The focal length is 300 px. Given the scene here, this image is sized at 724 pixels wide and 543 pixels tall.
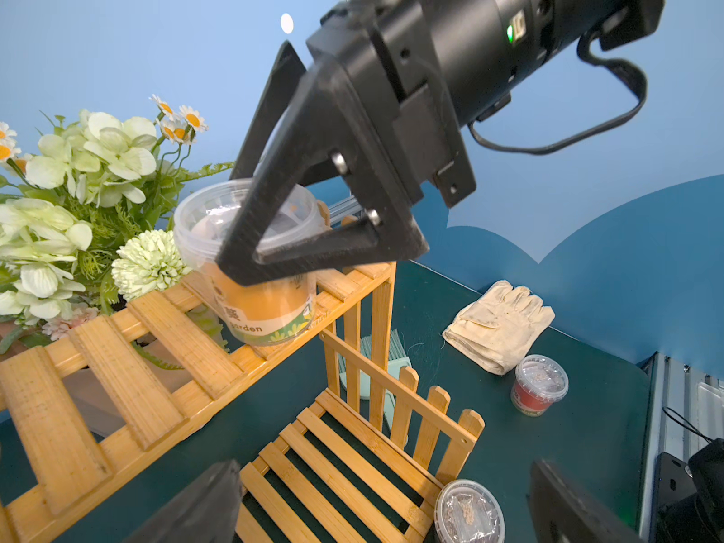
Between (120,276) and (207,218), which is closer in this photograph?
(207,218)

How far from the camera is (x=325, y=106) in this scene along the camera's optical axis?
0.093 metres

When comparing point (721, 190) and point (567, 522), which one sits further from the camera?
point (721, 190)

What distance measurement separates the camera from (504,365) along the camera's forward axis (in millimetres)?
464

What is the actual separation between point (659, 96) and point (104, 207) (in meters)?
0.632

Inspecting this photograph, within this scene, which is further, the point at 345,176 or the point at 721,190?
the point at 721,190

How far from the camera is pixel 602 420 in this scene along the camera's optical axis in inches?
16.36

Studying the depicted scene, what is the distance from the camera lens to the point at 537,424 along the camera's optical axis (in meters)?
0.412

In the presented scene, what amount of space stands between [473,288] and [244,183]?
0.617 metres

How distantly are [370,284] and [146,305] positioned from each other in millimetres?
142

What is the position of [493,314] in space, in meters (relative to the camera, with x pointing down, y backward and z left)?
(0.078, -0.555, -0.250)

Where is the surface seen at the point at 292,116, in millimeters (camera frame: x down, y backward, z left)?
(-44, -100, 21)

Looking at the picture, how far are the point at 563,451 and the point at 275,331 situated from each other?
436mm

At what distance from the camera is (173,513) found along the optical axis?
0.232ft

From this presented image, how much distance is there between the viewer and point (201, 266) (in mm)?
143

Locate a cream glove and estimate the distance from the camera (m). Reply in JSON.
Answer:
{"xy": [501, 324], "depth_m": 0.541}

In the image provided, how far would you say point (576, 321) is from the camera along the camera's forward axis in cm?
56.8

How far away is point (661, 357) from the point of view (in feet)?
1.613
